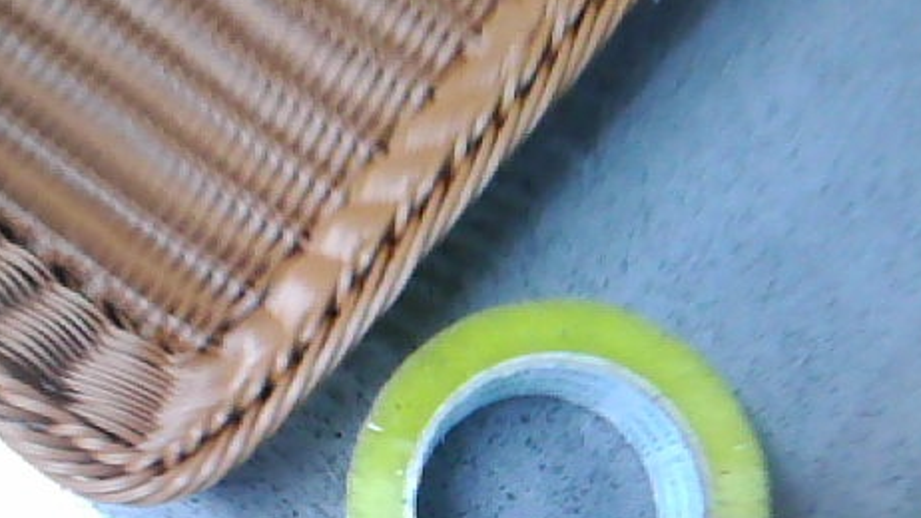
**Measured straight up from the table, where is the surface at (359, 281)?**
It's 6.3 cm up.

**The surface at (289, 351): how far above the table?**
Its height is 6.5 cm.

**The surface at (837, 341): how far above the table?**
Its height is 0.0 cm.

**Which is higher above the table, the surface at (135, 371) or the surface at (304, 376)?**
The surface at (304, 376) is higher.

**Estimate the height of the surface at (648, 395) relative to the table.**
Its height is 4.5 cm.

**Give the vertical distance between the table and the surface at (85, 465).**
It's 6.3 cm up.

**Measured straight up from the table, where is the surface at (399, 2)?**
Its height is 1.6 cm.

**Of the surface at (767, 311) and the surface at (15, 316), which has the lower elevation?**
The surface at (767, 311) is lower.

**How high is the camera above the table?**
The camera is at 30.0 cm.

